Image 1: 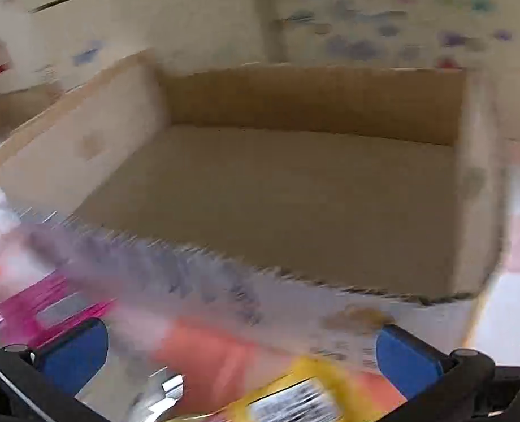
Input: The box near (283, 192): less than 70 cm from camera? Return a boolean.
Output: true
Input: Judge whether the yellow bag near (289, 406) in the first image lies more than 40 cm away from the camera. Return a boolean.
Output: false
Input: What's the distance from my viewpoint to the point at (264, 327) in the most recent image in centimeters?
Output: 19.2
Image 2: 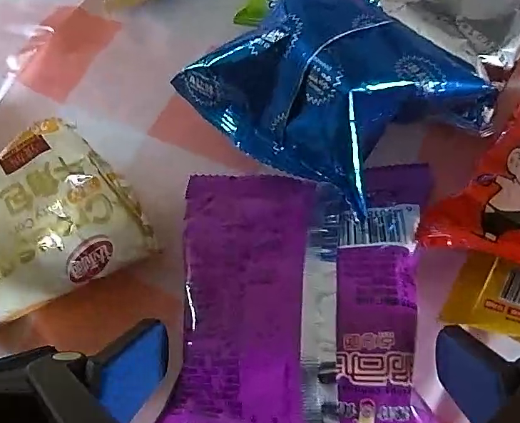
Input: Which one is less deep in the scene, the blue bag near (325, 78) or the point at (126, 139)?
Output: blue bag near (325, 78)
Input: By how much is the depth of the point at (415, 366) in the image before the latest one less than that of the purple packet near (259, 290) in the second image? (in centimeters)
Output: 5.2
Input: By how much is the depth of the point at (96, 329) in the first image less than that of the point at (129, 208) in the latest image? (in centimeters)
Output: 7.5
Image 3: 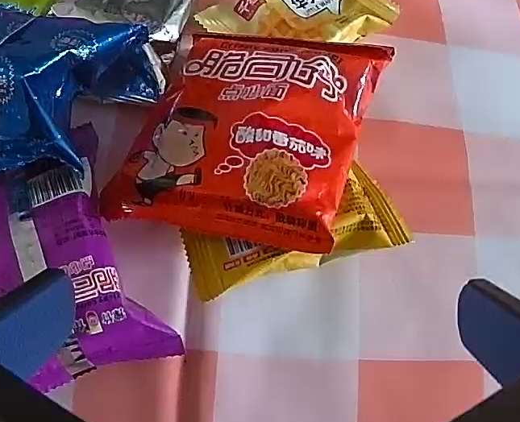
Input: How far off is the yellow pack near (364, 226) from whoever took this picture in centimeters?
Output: 22.5
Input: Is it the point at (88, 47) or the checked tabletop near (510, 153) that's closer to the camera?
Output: point at (88, 47)
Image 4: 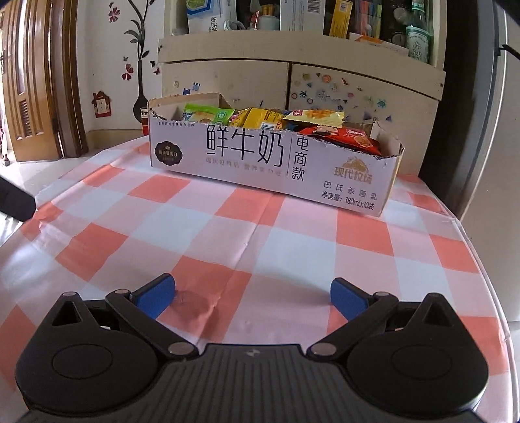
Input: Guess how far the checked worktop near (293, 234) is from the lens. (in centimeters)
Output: 20.0
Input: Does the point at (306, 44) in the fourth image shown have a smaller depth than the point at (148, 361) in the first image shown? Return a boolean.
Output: false
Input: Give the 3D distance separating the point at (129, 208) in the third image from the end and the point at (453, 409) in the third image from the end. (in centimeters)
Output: 13.1
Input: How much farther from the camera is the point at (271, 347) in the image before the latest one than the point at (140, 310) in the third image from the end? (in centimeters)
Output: 3.9
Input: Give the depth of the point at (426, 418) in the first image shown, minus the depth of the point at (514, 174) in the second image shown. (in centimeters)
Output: -8.7
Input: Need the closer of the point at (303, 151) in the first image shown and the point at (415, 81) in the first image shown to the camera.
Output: point at (415, 81) in the first image shown
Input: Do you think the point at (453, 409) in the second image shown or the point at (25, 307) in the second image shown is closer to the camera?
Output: point at (453, 409) in the second image shown
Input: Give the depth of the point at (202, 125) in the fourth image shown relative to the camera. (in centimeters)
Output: 23.5
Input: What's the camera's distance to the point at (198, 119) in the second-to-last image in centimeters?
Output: 22.4
